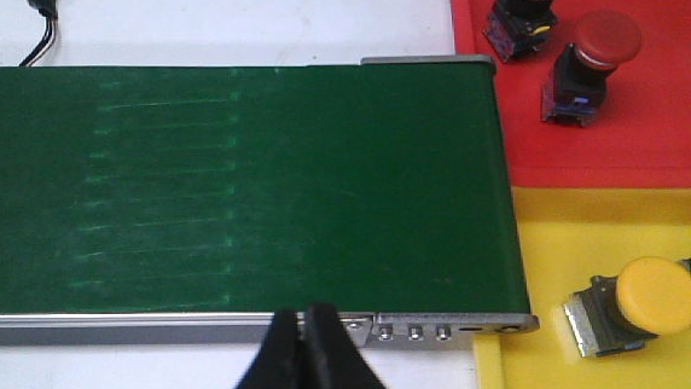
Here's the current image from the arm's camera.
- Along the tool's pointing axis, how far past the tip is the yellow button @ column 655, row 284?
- 6.2in
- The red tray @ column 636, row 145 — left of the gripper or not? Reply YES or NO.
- NO
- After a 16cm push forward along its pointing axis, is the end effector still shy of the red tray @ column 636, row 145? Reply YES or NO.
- YES
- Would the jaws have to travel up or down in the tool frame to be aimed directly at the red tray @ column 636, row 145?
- Down
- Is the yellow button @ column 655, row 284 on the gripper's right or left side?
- Right
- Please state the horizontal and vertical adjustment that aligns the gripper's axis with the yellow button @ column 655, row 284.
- Right: 6.5in, down: 2.8in
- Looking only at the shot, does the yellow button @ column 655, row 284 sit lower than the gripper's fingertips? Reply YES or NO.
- NO
